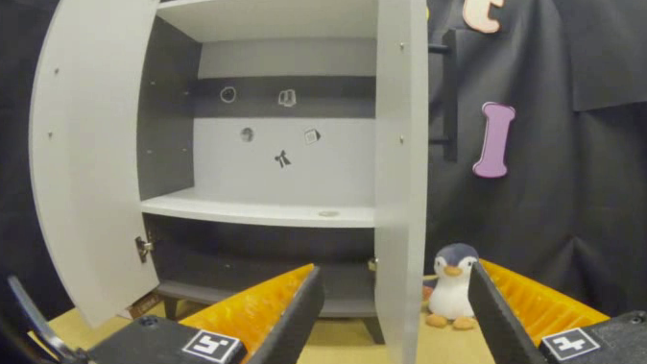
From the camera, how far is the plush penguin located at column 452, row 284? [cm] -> The depth is 70.0 cm.
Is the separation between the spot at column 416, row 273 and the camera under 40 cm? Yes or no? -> Yes.
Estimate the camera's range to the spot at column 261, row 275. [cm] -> Approximately 78.0 cm.
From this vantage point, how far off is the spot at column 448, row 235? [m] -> I'd say 1.058 m.
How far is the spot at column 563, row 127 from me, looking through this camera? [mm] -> Roughly 858 mm from the viewpoint.
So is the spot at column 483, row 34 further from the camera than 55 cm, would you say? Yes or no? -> Yes.
